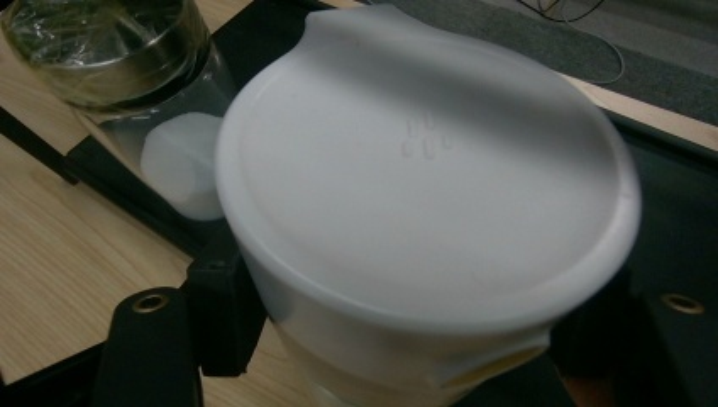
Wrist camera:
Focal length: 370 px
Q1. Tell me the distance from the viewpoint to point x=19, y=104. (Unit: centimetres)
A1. 25.6 centimetres or so.

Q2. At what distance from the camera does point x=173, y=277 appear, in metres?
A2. Around 0.195 metres.

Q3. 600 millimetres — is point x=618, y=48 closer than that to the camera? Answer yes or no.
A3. no

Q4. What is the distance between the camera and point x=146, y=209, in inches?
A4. Maybe 7.9 inches.

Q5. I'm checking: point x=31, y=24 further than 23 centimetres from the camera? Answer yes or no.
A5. no

